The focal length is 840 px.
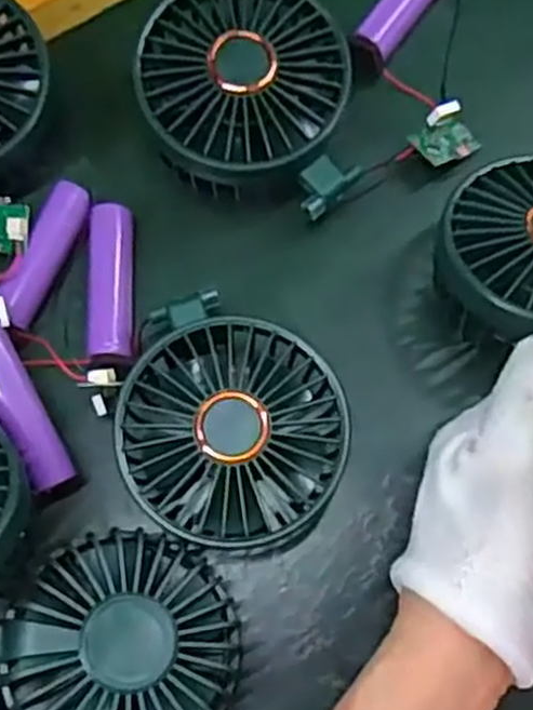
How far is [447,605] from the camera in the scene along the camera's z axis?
0.860 feet

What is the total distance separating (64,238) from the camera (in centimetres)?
36.1

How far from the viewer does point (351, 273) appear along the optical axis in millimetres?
376

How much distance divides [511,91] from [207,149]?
150 millimetres

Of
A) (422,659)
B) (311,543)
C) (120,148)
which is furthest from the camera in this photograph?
(120,148)

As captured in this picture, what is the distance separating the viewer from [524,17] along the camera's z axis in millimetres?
411

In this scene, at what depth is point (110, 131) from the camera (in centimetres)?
39.7

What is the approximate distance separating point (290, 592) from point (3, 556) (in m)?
0.12

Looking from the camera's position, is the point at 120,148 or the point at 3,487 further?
the point at 120,148

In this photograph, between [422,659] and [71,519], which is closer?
[422,659]

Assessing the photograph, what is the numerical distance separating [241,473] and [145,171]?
15.1 centimetres

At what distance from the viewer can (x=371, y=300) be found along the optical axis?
373 mm

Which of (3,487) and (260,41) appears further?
(260,41)

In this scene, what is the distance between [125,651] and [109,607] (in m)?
0.02

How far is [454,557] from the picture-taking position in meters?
0.27

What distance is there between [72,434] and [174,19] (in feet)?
0.58

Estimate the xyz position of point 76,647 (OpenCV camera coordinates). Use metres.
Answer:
(-0.065, 0.100, 0.279)

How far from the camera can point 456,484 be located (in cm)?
27.8

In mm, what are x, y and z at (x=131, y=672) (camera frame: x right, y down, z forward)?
(-46, 109, 280)

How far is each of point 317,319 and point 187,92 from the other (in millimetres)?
106

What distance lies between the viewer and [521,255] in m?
0.32

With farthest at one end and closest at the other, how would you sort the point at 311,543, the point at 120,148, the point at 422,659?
the point at 120,148, the point at 311,543, the point at 422,659

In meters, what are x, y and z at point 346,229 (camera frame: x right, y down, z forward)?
(0.035, -0.055, 0.382)
